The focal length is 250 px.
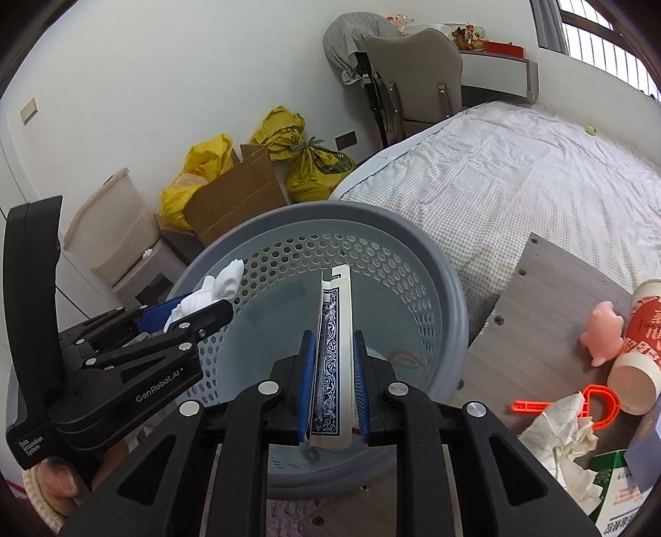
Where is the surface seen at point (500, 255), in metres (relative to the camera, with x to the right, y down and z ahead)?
(0.240, -0.037, 0.301)

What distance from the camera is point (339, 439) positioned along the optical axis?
8.4cm

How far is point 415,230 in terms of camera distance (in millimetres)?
201

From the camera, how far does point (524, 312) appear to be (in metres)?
0.15

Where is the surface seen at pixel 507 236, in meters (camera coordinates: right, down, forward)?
(0.267, -0.070, 0.316)

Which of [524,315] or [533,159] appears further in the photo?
[533,159]

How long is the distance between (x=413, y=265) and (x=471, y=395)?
0.12m

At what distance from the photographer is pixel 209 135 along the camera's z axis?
0.92m

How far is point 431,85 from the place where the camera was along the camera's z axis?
79.9cm

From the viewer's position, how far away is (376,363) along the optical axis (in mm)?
97

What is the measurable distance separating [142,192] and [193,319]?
43.55 inches

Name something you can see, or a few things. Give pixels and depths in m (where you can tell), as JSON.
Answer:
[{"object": "tissue", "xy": [215, 289], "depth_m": 0.171}, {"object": "blue-patterned playing-card box", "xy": [335, 343], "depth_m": 0.114}, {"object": "wooden table", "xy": [550, 298], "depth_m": 0.151}, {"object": "green carton", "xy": [616, 479]}, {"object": "crumpled paper", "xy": [562, 430]}]

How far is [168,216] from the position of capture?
0.71m

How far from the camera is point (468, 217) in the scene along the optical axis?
0.36 metres

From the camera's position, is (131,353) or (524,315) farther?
(524,315)

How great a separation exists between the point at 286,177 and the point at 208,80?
0.67 metres

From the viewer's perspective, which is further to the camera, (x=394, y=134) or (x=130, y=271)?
(x=394, y=134)

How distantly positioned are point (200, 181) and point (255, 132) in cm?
48.1
